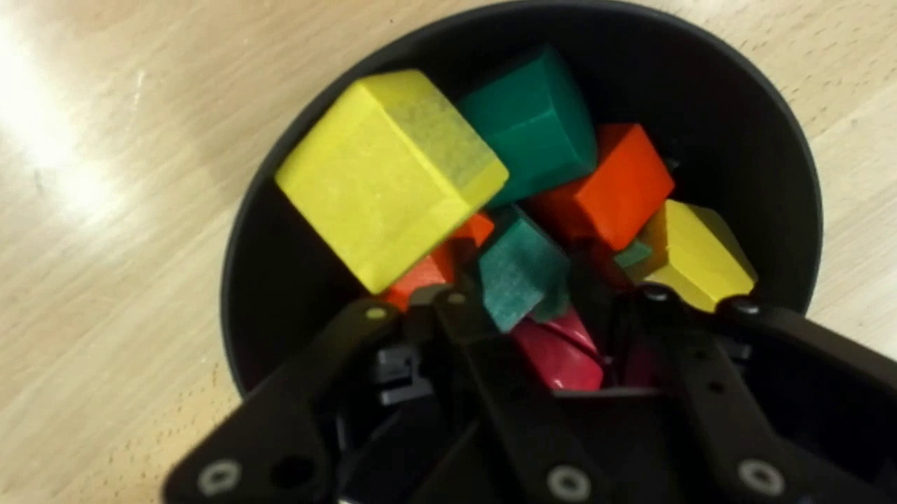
Please report the distance between the lens and the big yellow block at (390, 172). Give it in centimetres. A rough figure will do. -> About 12 cm
What's the actual width across the big yellow block at (390, 172), in centimetres? A rough figure will do. -> About 5 cm
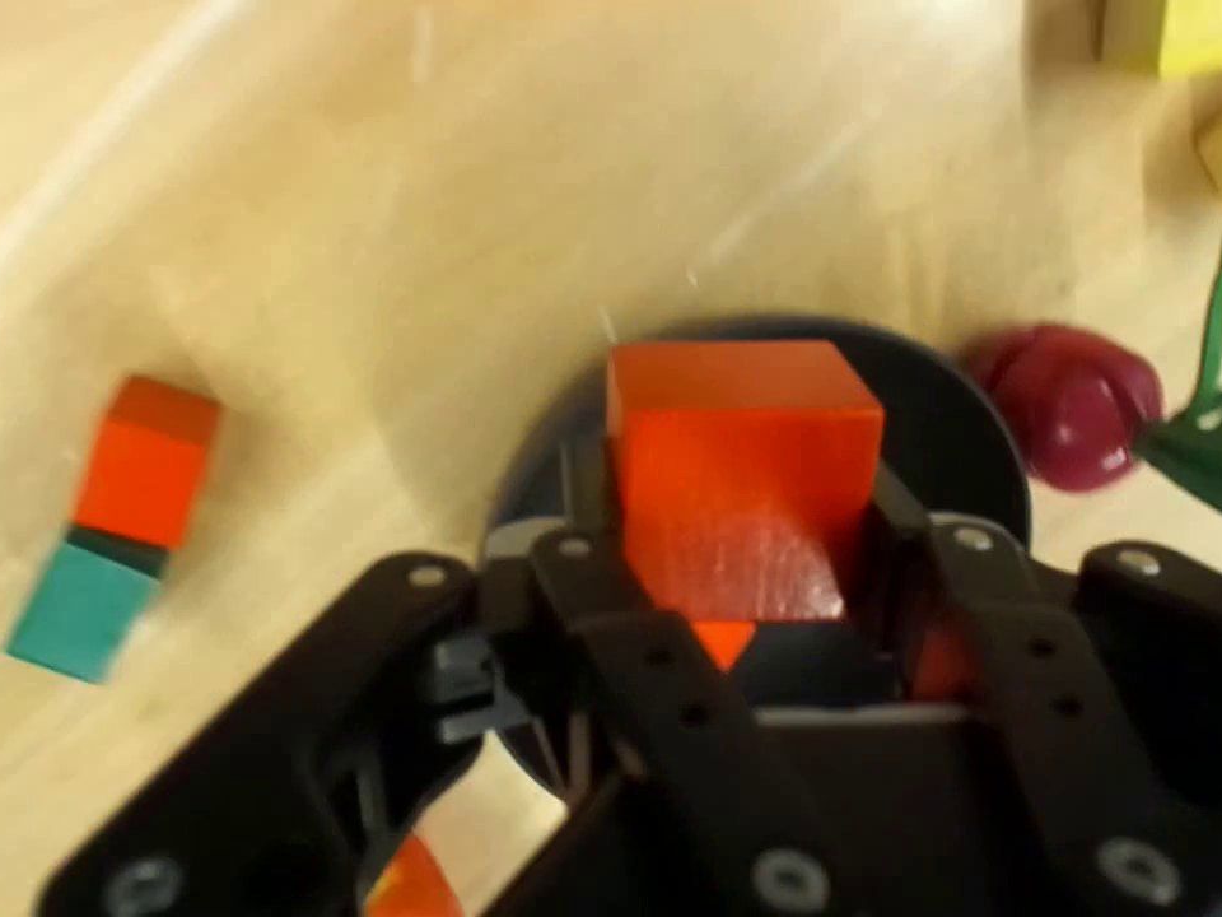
Please report the distance between the lens and the green block at (93, 594). Give it in centimetres. A rough figure will do. -> About 26 cm
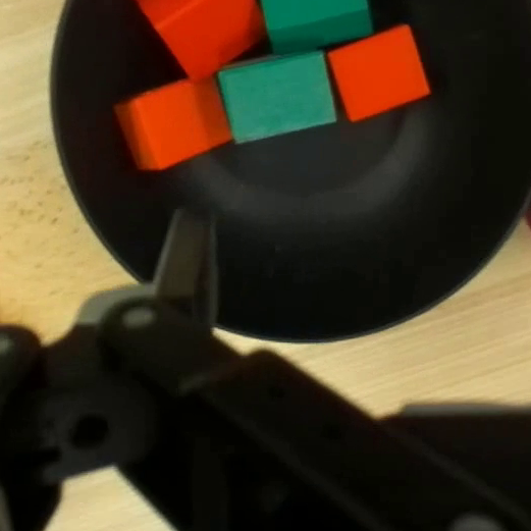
Please report the distance between the lens and the black bowl at (364, 209). Give it in centimetres. A rough figure will do. -> About 33 cm
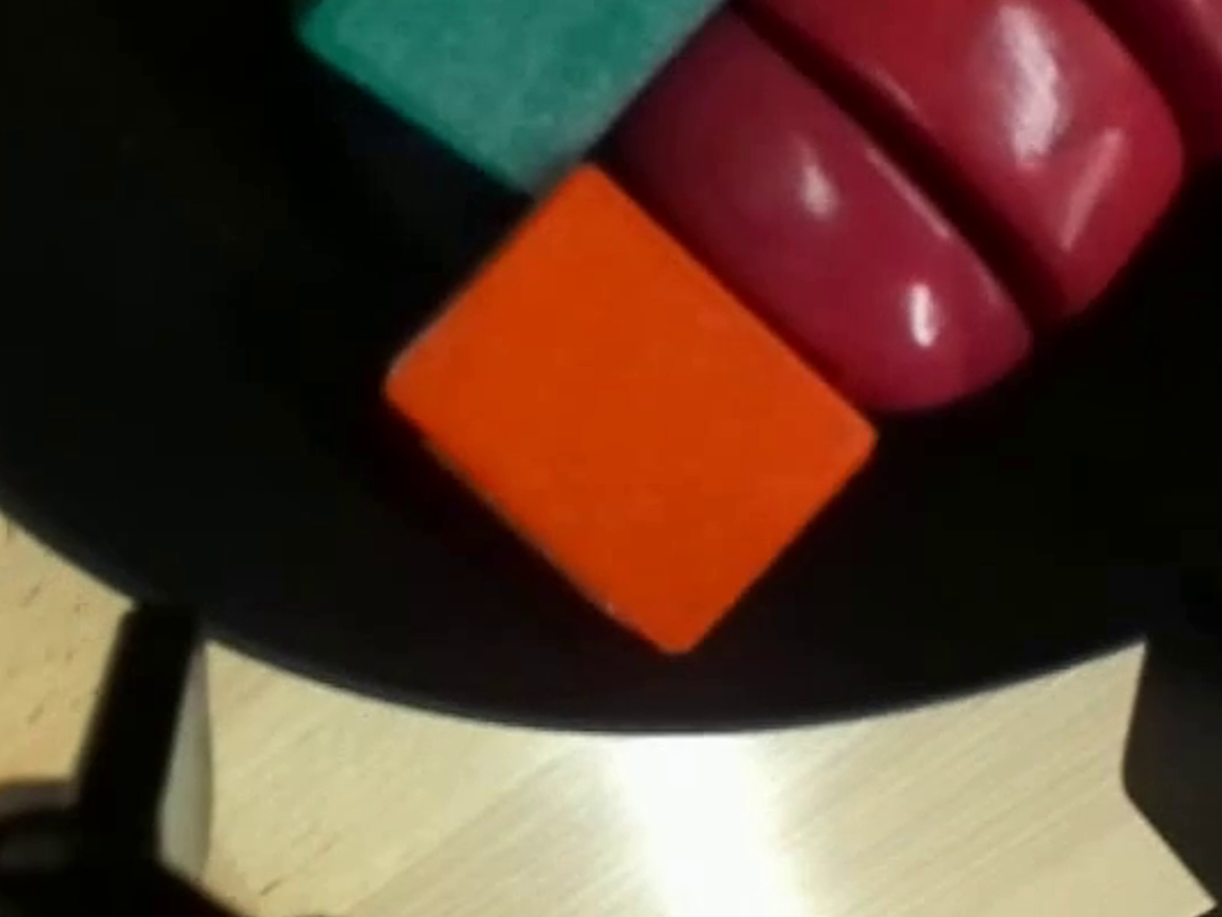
Please report the distance between the lens and the orange-red block at (640, 427). Give it in centimetres. A rough figure will do. -> About 15 cm
